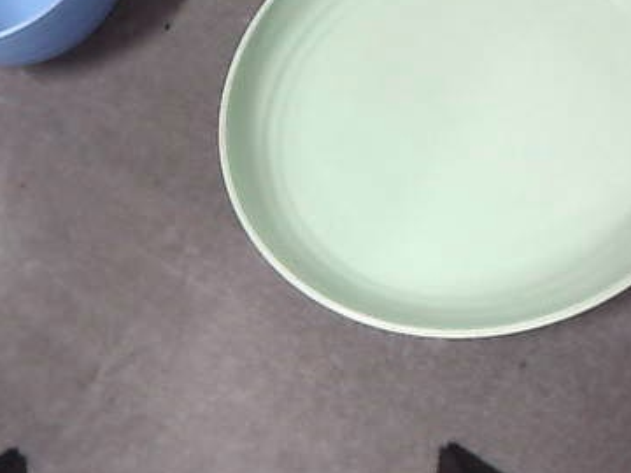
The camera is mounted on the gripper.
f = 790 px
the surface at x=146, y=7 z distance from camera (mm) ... 415
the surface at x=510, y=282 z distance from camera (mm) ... 319
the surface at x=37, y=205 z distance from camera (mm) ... 387
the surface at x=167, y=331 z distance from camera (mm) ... 348
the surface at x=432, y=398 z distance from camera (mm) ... 314
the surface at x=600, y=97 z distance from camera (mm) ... 340
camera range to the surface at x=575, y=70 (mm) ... 347
